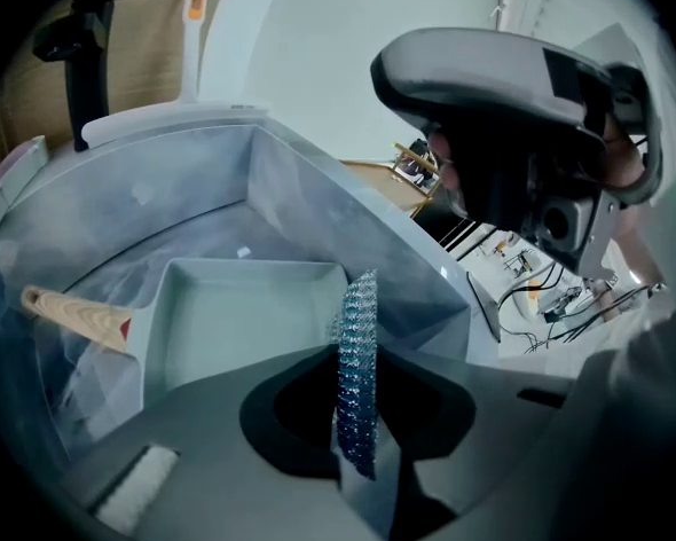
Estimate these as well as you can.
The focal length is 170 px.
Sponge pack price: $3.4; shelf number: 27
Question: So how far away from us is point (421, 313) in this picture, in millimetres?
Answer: 181

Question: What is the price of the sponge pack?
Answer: $3.4

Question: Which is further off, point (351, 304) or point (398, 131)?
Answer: point (398, 131)

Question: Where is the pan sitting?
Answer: It is inside a grey basin that looks like a sink.

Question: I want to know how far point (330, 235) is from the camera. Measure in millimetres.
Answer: 204

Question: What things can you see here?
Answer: A square pan with a wooden handle, a mesh scrubber, a grey basin, a white brush-like tool, a grey handheld device and some cables.

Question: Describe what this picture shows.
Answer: A gripper holds a shiny blue and silver mesh scrubber over a grey basin with a square pan in it, while a hand holds another grey device nearby.

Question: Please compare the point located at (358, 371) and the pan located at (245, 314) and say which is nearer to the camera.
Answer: point located at (358, 371)

